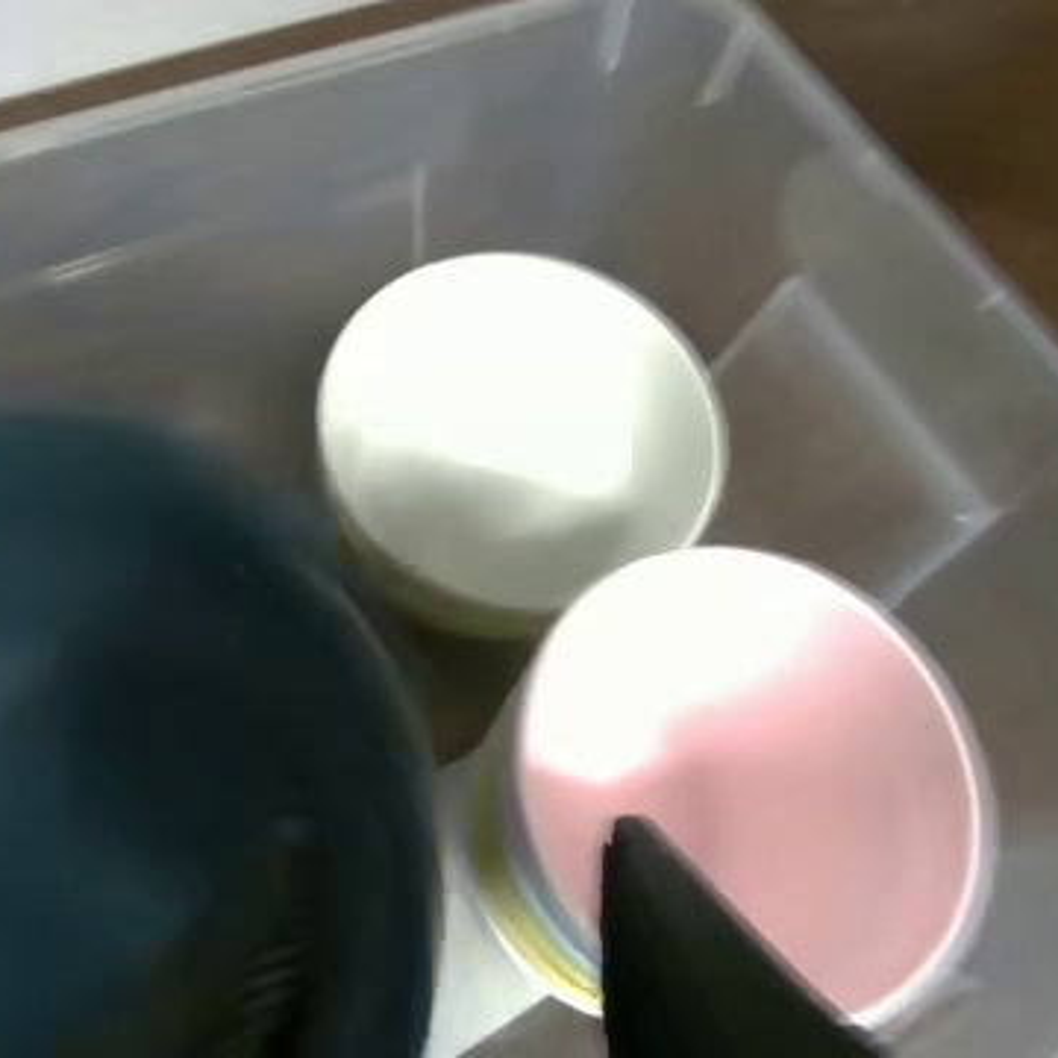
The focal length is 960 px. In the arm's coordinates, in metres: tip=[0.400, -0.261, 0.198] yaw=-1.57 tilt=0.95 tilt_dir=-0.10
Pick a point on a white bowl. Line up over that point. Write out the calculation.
White bowl: at (515, 427)
Where the gripper would land: (333, 971)
Error right in the picture ≈ 0.041 m
Error up in the picture ≈ 0.144 m
Picture right, in the arm's axes = (cos(yaw), sin(yaw)) = (cos(-1.57), sin(-1.57)) = (0.001, -1.000)
Picture up, in the arm's axes = (-sin(yaw), cos(yaw)) = (1.000, 0.001)
Move = error right * picture right + error up * picture up = 0.041 * (0.001, -1.000) + 0.144 * (1.000, 0.001) = (0.144, -0.041) m
Target = tip + move = (0.400, -0.261) + (0.144, -0.041) = (0.544, -0.302) m
Distance to move = sqrt(0.144^2 + (-0.041)^2) = 0.150 m
Lined up before the move (within 0.02 m)? 0.150 >= 0.02, so no
